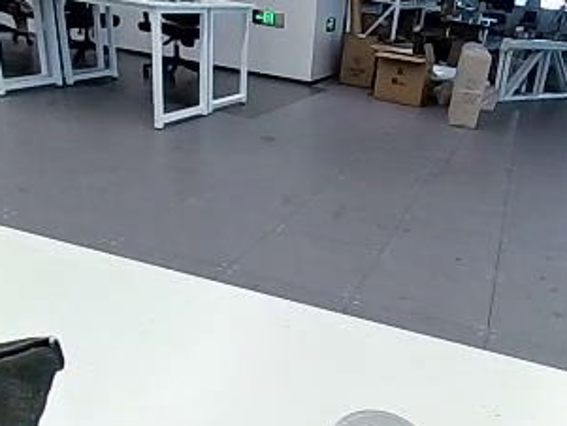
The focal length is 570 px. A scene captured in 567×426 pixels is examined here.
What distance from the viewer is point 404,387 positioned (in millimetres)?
366

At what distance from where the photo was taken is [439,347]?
1.353 feet

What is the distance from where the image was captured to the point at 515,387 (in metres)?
0.372

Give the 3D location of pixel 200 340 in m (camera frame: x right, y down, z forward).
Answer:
(-0.059, 0.091, 0.407)

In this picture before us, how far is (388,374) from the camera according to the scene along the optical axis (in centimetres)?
37.9

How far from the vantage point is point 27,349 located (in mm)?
90

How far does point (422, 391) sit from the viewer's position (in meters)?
0.363

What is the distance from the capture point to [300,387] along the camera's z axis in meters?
0.361

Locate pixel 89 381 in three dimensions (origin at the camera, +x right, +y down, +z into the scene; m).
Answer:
(-0.121, 0.105, 0.358)

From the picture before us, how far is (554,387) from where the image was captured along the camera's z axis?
374 mm

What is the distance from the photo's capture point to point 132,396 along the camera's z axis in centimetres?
34.6

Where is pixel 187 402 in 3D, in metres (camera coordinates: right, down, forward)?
(-0.059, 0.115, 0.343)
